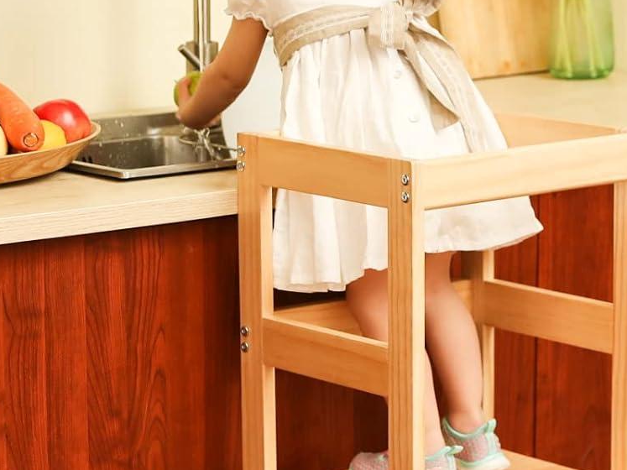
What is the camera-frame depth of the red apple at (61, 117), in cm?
243.0
